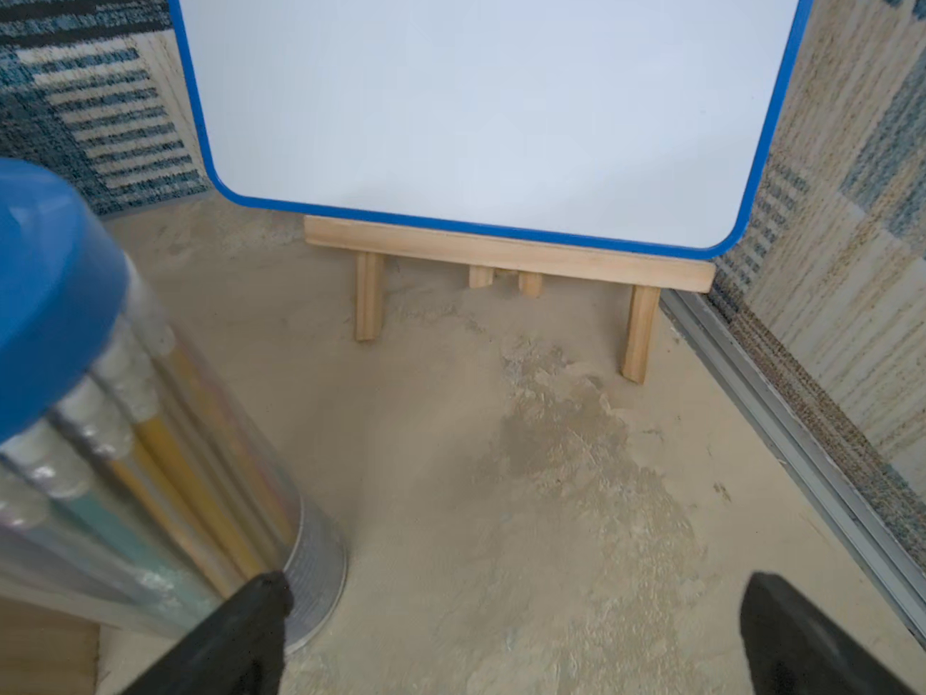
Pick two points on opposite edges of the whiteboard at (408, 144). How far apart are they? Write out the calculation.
Actual span ≈ 30.2 cm
Opposite edges: (200, 144), (770, 144)
Span in pixels = 770 - 200 = 570 px
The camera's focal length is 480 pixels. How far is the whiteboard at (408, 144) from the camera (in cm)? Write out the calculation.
Distance = focal length · actual span / span in pixels = 480 · 30.2 / 570 = 25.4 cm
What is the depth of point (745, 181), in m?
0.246
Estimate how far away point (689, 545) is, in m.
0.264
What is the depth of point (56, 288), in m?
0.084
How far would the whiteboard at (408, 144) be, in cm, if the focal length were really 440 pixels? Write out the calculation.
Distance = focal length · actual span / span in pixels = 440 · 30.2 / 570 = 23.3 cm
